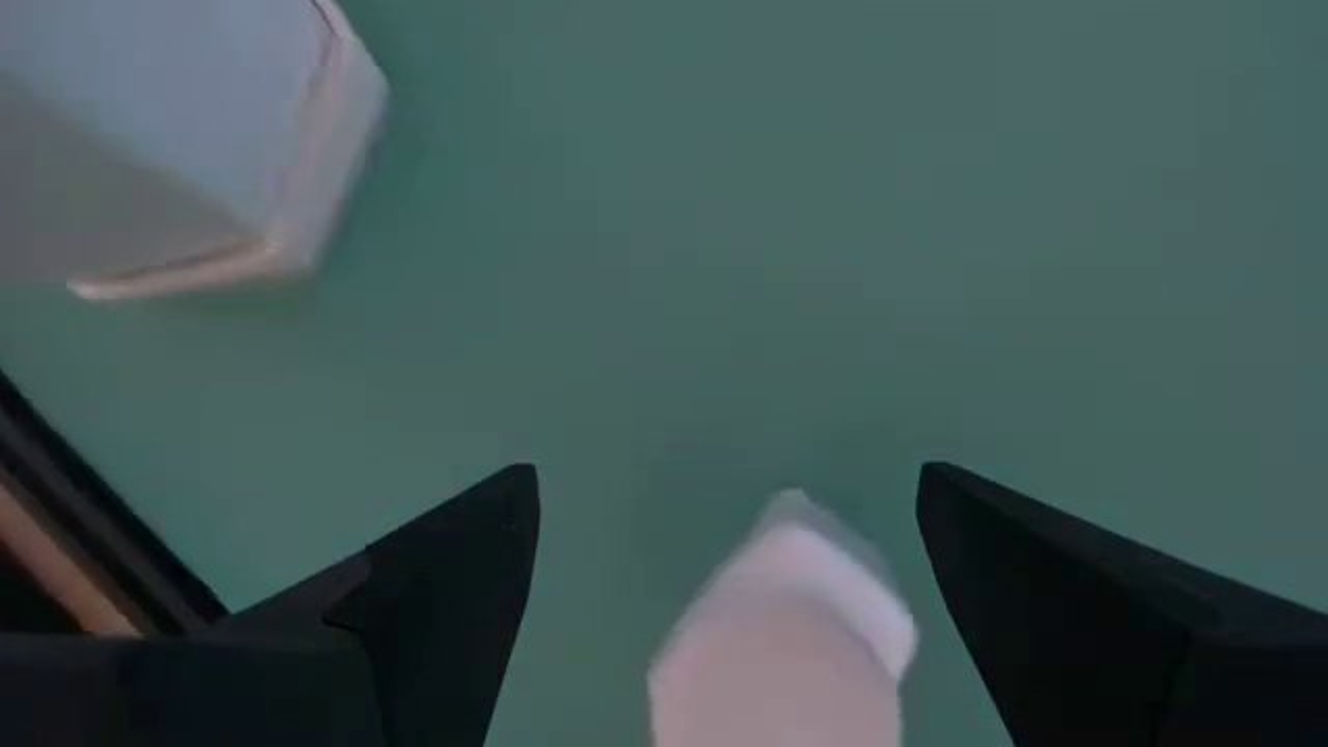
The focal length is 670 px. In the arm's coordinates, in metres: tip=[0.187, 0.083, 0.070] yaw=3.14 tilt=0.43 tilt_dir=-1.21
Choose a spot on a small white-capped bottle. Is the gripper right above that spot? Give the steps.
Small white-capped bottle: pixel (787, 631)
Going straight down, the gripper lands at: (754, 462)
Offset right in the picture ≈ 0.008 m
Offset up in the picture ≈ -0.023 m
Picture right, in the arm's axes = (cos(yaw), sin(yaw)) = (cos(3.14), sin(3.14)) = (-1.000, 0.002)
Picture up, in the arm's axes = (-sin(yaw), cos(yaw)) = (-0.002, -1.000)
Move = offset right × picture right + offset up × picture up = 0.008 × (-1.000, 0.002) + (-0.023) × (-0.002, -1.000) = (-0.008, 0.023) m
Target = tip + move = (0.187, 0.083) + (-0.008, 0.023) = (0.179, 0.106) m
Distance to move = √((-0.008)² + 0.023²) = 0.024 m
Lined up (within 0.02 m)? 0.024 ≥ 0.02, so no
